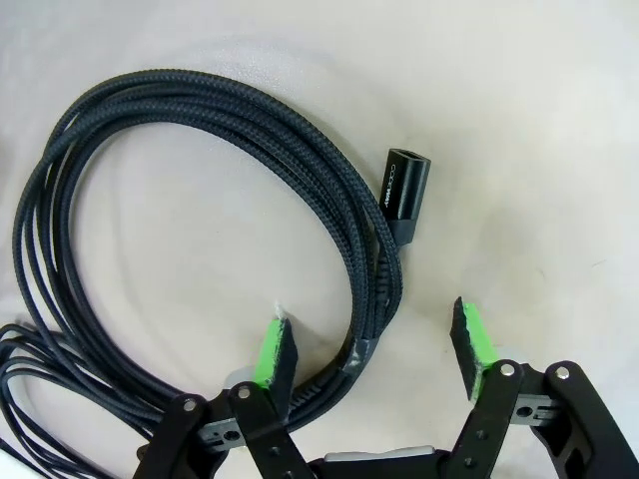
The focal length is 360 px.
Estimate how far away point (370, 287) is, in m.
0.134
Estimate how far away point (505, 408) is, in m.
0.079
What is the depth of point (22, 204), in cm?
11.4
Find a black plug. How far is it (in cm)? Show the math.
Pixel: (407, 187)
Endpoints: (381, 195), (422, 203)
Size in the image = sqrt((422 - 381)^2 + (203 - 195)^2) = 42 px
Actual size ≈ 1.5 cm
Distance = focal length * actual size / size in the image = 360 * 1.5 / 42 = 12.9 cm
